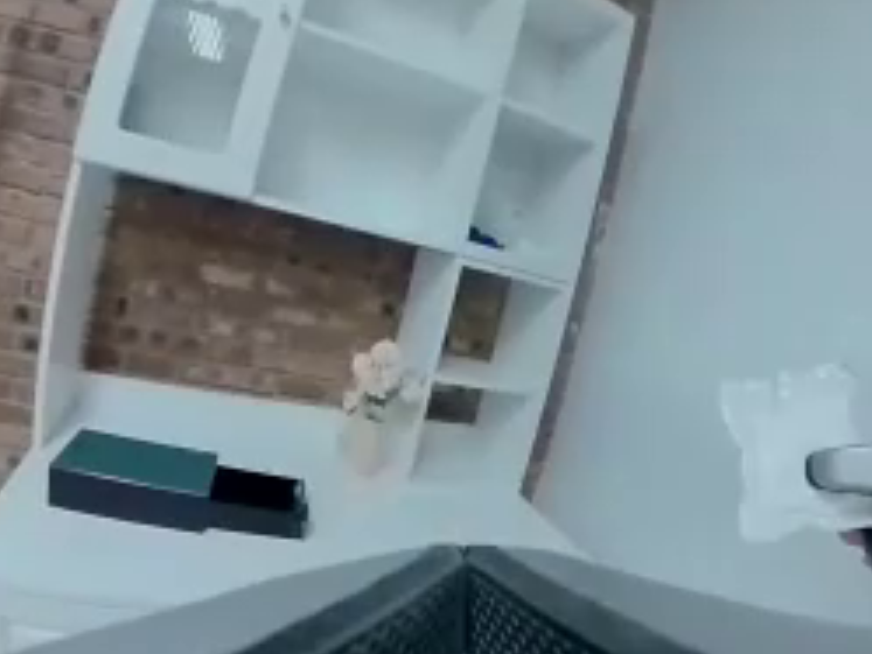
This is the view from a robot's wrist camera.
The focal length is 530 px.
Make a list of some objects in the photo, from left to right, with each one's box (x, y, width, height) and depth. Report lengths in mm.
dark green box: [49, 430, 259, 109]; 681 mm
white flower vase: [340, 406, 49, 73]; 1065 mm

